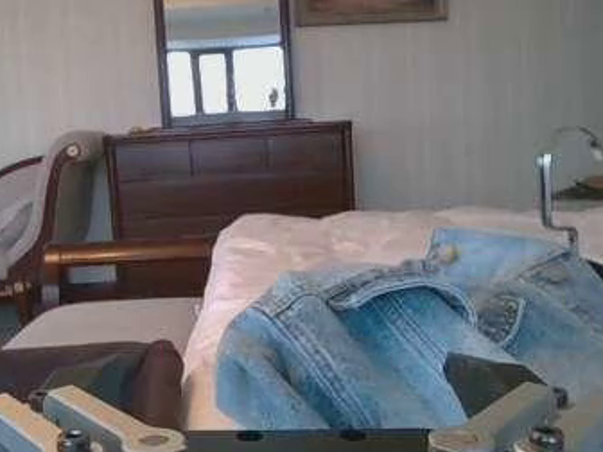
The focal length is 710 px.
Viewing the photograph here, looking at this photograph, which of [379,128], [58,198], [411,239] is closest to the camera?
[411,239]

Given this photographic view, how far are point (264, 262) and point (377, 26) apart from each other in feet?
9.001

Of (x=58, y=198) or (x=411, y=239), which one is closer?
(x=411, y=239)

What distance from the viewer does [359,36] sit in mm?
3685

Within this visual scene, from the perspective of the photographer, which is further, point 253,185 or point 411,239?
point 253,185

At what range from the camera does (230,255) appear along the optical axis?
1298 mm

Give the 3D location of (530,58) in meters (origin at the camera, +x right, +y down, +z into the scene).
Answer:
(1.195, -0.883, 3.779)

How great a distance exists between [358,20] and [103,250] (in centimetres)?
230.0

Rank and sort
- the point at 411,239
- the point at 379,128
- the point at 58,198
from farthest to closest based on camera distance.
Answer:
1. the point at 379,128
2. the point at 58,198
3. the point at 411,239

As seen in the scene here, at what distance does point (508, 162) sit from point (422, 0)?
0.963 metres

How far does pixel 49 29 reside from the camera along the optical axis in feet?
11.534

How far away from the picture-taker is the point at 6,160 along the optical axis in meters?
3.579

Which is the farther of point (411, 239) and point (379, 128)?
point (379, 128)

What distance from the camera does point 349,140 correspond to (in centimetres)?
328.6

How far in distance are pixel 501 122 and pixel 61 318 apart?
2827 mm

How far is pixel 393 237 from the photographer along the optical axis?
1415 mm

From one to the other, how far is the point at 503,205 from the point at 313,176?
1.172 metres

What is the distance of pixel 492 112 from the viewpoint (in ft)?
12.443

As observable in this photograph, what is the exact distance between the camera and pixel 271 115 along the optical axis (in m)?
3.653

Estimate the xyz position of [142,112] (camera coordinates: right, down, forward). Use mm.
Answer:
(-827, -593, 3615)

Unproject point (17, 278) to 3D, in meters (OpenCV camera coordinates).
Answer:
(-1.215, 0.226, 2.945)

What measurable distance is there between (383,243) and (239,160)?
1966 mm

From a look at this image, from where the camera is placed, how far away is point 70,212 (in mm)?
3175
